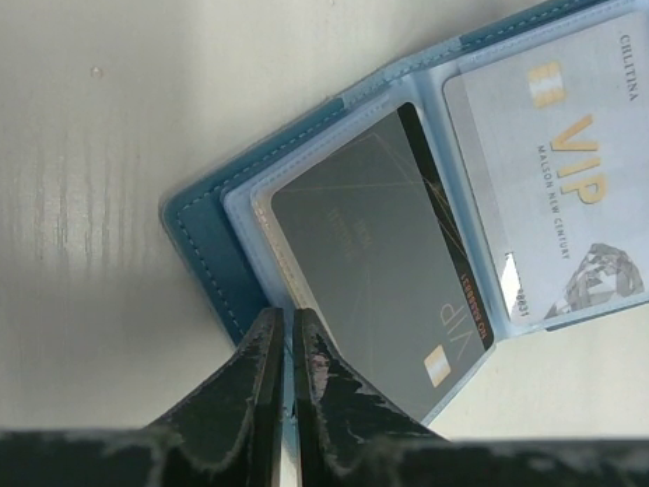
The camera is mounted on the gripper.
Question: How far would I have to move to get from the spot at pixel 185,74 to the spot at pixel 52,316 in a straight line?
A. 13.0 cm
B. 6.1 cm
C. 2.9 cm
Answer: B

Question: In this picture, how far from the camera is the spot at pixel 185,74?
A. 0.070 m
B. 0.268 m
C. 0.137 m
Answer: C

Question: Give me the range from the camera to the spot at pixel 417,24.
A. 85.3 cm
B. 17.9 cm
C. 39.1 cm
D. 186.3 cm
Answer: B

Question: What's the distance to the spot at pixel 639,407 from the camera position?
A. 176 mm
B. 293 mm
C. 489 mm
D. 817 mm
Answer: B

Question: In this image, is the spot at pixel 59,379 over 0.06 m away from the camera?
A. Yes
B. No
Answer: A

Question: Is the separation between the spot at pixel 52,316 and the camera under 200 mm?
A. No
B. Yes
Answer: B

